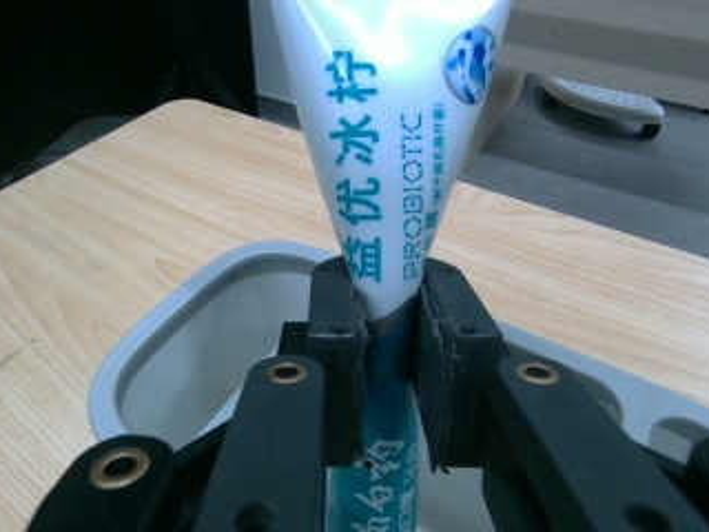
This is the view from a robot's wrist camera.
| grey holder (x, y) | (204, 322) |
